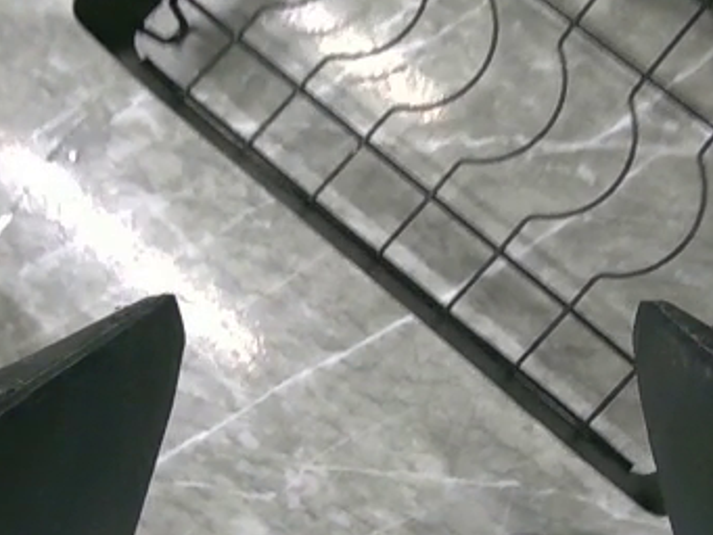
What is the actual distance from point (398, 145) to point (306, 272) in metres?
0.069

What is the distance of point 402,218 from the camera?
0.356 m

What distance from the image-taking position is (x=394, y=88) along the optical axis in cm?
35.4

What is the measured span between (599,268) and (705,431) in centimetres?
23.8

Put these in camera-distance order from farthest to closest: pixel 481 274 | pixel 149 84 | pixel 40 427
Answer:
pixel 481 274, pixel 149 84, pixel 40 427

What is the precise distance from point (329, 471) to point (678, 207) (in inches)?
7.37

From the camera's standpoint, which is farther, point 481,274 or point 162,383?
point 481,274

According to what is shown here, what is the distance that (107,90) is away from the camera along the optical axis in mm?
381

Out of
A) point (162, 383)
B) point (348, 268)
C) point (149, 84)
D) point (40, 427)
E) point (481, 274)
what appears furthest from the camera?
point (348, 268)

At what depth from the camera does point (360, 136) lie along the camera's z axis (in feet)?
1.159

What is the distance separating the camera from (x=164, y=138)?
376 mm

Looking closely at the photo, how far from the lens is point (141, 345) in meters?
0.135

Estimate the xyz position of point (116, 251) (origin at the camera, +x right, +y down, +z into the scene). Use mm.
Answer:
(-108, -8, 383)

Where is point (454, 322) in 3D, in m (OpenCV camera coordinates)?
(0.041, 0.023, 0.344)

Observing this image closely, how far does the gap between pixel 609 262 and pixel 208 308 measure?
0.579 ft

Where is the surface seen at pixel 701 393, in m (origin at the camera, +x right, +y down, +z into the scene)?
(0.047, 0.017, 0.109)

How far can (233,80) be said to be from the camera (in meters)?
0.369

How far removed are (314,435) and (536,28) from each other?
201 mm

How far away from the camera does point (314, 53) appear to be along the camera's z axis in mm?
361

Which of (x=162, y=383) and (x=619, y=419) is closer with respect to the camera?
(x=162, y=383)

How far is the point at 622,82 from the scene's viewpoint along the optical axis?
1.097 ft

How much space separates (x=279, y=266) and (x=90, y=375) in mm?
251

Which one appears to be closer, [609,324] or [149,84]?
[149,84]
